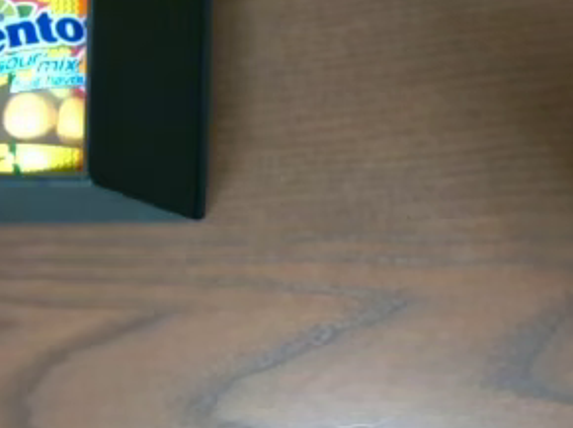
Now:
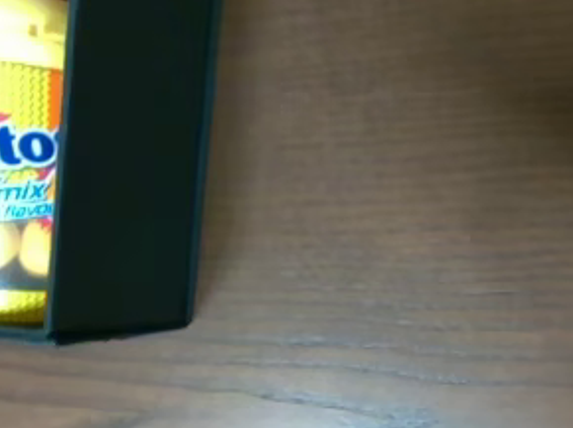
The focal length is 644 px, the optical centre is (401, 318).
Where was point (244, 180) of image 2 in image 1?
[244, 104]
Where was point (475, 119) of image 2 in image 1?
[437, 39]
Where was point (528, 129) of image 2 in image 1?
[483, 44]
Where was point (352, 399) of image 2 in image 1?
[340, 285]
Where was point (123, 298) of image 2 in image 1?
[142, 181]
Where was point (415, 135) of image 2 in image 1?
[388, 56]
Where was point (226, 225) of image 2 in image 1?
[229, 143]
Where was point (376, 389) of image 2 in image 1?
[360, 275]
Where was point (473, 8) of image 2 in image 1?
out of view
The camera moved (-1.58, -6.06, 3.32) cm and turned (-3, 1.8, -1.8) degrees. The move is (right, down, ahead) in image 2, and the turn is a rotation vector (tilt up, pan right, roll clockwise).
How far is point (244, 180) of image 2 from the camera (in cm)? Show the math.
In image 1: (244, 104)
Lens distortion: small
Corrected for the turn = (244, 104) rotated by (3, -1.8, 1.8) degrees = (227, 59)
Disparity in y = 59 - 180 = -121 px
Pixels from centre = 59 - 318 = -259 px
Depth = (focal length * move down - pixels from centre * move ahead) / disparity = (644 * (-6.06) - (-259) * 3.32) / (-121) = (-3902.64 - (-859.88)) / (-121) = -3042.76 / (-121) = 25.1 cm
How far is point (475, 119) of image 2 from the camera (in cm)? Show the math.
In image 1: (437, 39)
Lens distortion: small
Corrected for the turn = (437, 39) rotated by (3, -1.8, 1.8) degrees = (427, -1)
Disparity in y = -1 - 119 = -120 px
Pixels from centre = -1 - 318 = -319 px
Depth = (focal length * move down - pixels from centre * move ahead) / disparity = (644 * (-6.06) - (-319) * 3.32) / (-120) = (-3902.64 - (-1059.08)) / (-120) = -2843.56 / (-120) = 23.7 cm
